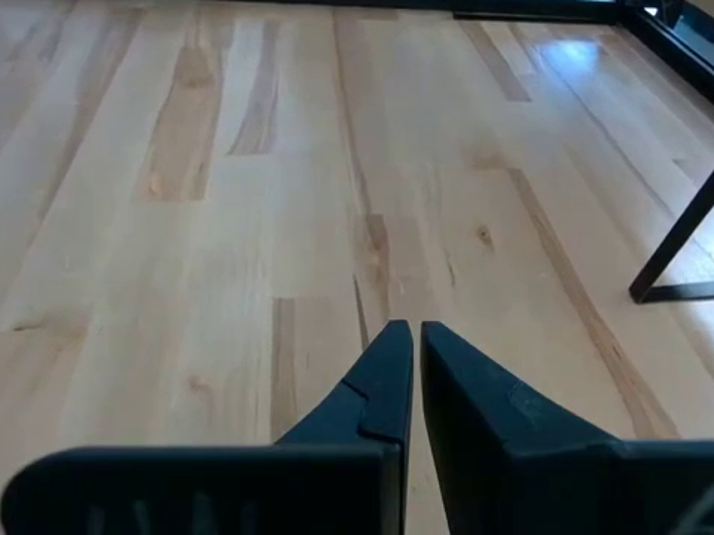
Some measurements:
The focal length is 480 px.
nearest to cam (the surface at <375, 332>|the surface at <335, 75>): the surface at <375, 332>
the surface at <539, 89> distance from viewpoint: 431 millimeters
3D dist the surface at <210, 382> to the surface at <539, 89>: 377 millimeters
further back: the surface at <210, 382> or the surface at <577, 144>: the surface at <577, 144>
